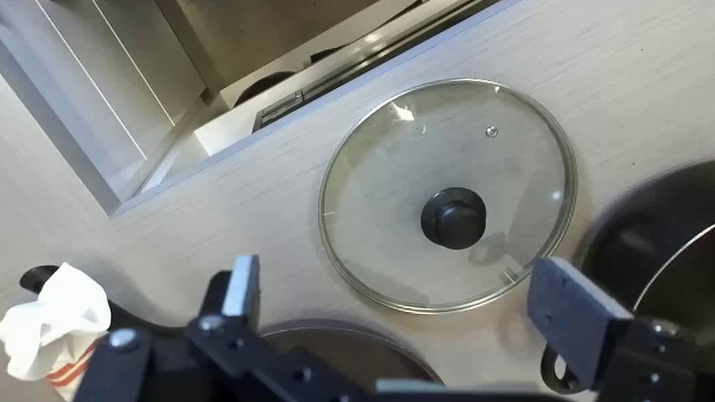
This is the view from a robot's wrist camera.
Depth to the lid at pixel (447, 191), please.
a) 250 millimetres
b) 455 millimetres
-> b
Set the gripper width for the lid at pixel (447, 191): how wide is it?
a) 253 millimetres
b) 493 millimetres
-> a
